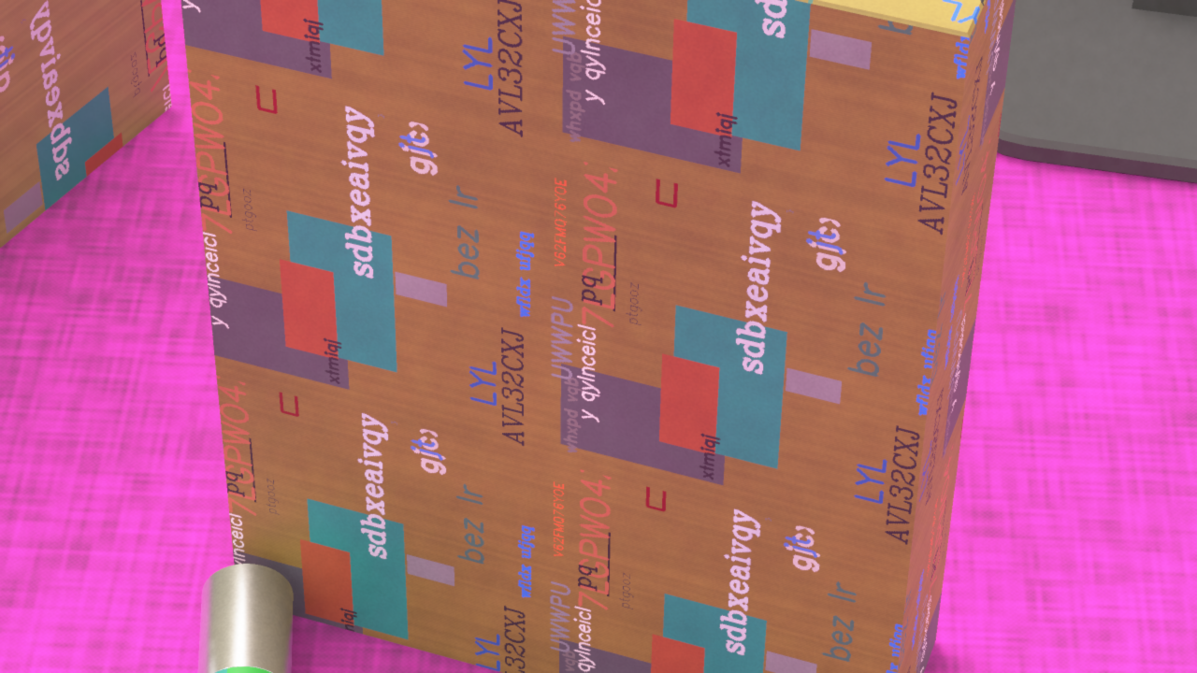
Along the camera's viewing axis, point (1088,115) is 1.081 metres out.
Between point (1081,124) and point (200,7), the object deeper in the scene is point (1081,124).
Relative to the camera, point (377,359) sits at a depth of 0.837 metres.
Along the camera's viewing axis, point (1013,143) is 1.073 metres out.
